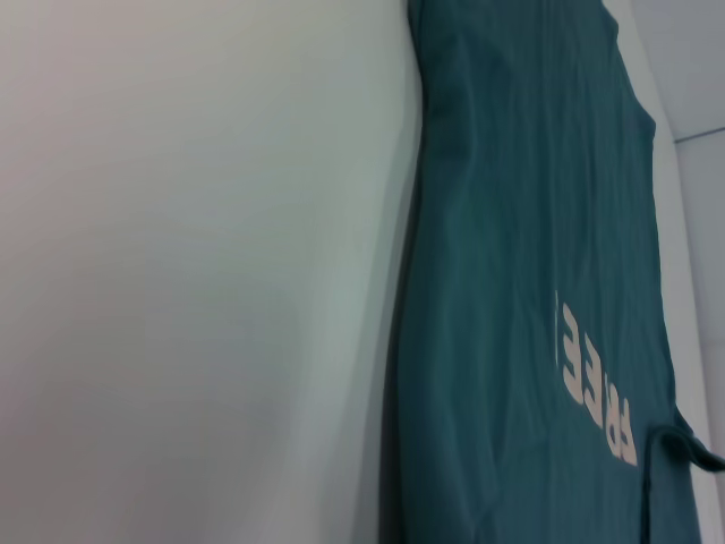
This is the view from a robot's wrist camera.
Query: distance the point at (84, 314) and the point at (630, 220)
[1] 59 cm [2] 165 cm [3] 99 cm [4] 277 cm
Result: [1]
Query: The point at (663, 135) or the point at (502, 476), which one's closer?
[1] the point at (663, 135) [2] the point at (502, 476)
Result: [2]
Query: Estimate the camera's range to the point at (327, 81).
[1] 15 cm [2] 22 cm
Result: [2]
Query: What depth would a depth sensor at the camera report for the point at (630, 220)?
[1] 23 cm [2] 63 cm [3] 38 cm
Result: [2]
